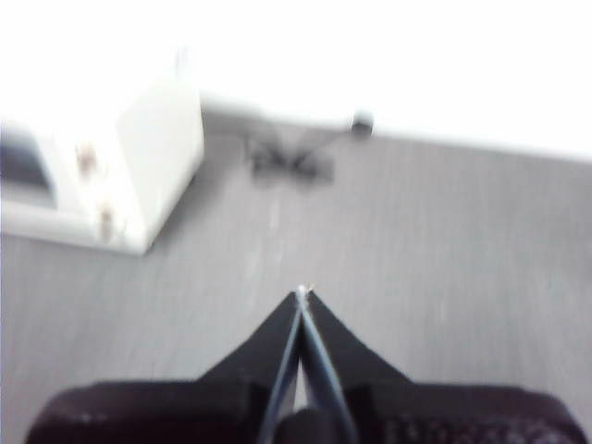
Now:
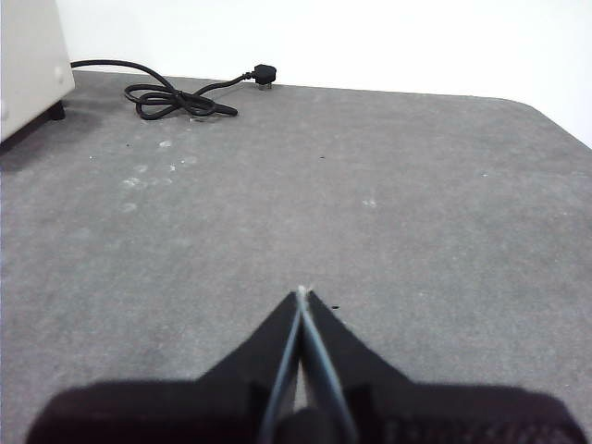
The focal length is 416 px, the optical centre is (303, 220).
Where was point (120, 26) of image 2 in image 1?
[241, 64]
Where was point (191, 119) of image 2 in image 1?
[299, 176]
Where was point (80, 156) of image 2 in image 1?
[215, 224]
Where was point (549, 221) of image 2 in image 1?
out of view
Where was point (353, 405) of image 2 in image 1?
on the gripper
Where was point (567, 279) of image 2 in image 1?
out of view
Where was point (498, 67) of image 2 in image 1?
out of view
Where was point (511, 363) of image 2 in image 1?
out of view
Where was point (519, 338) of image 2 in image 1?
out of view
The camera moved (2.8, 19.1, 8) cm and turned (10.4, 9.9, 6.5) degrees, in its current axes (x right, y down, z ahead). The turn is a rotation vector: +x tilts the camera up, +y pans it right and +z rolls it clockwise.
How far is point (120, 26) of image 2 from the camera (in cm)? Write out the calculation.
In image 1: (241, 64)
Lens distortion: small
Corrected for the turn = (241, 64) rotated by (-10.4, -9.9, -6.5) degrees = (156, 153)
Parallax in y = 153 - 26 = 127 px
Pixels from centre = 153 - 220 = -67 px
Depth = (focal length * move down - pixels from centre * move ahead) / parallax = (416 * 19.1 - (-67) * 8) / 127 = (7945.6 - (-536)) / 127 = 8481.6 / 127 = 66.8 cm
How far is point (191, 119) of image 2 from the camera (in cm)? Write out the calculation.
In image 1: (299, 176)
Lens distortion: small
Corrected for the turn = (299, 176) rotated by (-10.4, -9.9, -6.5) degrees = (226, 257)
Parallax in y = 257 - 119 = 138 px
Pixels from centre = 257 - 220 = 37 px
Depth = (focal length * move down - pixels from centre * move ahead) / parallax = (416 * 19.1 - 37 * 8) / 138 = (7945.6 - 296) / 138 = 7649.6 / 138 = 55.4 cm
